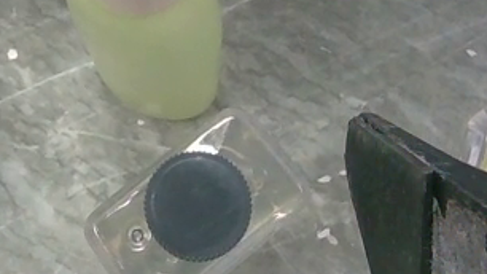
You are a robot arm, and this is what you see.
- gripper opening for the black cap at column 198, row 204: 3.4 cm
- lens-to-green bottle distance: 26.6 cm
